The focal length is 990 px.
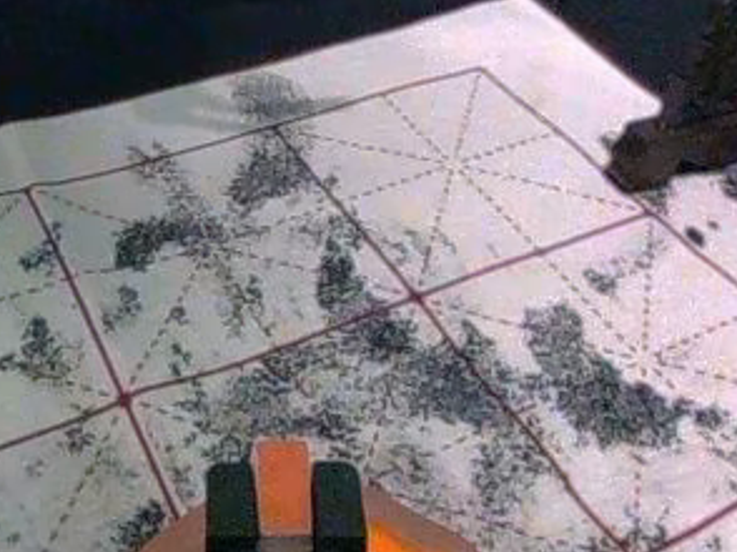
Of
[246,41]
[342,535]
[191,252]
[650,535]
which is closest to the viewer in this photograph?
[342,535]

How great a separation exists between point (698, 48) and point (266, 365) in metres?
0.18

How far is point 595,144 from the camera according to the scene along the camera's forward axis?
38.7 centimetres

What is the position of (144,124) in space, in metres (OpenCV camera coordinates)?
(-0.086, -0.058, 0.370)

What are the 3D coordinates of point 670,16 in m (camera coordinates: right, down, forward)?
(0.136, -0.119, 0.460)

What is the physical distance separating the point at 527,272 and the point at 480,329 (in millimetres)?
32

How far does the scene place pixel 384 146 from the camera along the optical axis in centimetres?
37.5

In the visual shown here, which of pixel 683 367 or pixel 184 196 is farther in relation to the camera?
pixel 184 196

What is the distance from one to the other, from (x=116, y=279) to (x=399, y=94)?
0.15 m

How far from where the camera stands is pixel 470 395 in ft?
0.97

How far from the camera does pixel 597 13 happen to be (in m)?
0.46

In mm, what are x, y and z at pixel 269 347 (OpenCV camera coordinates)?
(-30, 21, 301)

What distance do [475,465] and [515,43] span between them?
0.22 m

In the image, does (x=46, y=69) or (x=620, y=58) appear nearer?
(x=46, y=69)

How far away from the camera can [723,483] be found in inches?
11.13

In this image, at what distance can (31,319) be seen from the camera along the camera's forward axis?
0.971ft

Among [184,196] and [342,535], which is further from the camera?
[184,196]

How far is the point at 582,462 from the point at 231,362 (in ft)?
0.33

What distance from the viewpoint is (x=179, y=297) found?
1.019ft

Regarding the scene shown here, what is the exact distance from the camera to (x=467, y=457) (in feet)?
0.92

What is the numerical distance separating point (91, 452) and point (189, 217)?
0.10 metres

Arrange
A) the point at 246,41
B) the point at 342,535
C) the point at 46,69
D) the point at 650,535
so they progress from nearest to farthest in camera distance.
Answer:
the point at 342,535 → the point at 650,535 → the point at 46,69 → the point at 246,41

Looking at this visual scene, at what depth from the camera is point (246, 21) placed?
43.0 cm
